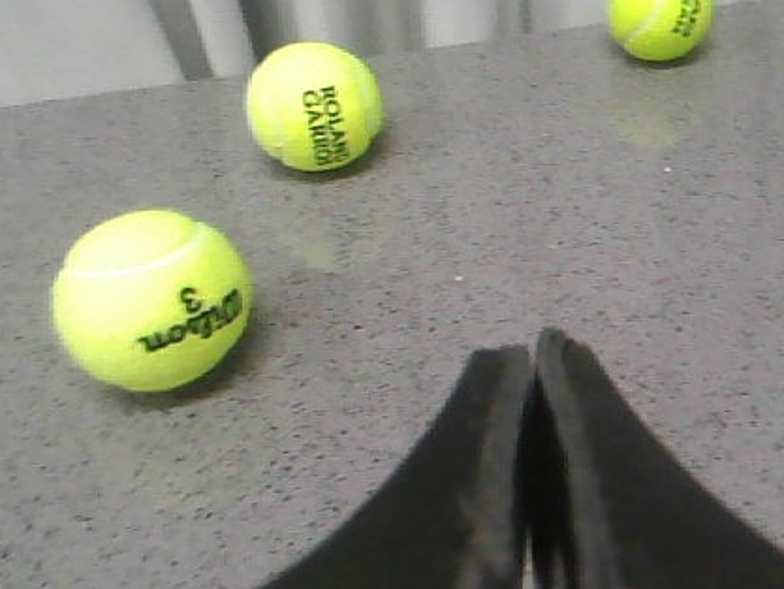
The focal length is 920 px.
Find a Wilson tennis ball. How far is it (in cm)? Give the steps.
Position in the image: (155, 286)
Endpoints: (112, 383), (189, 218)
Size in the image = √((189 − 112)² + (383 − 218)²) = 182 px
Physical size ≈ 6.4 cm
Distance = focal length × physical size ÷ size in the image = 920 × 6.4 ÷ 182 = 32.4 cm
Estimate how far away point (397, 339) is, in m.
0.377
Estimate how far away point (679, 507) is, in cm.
7.8
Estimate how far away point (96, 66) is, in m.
0.573
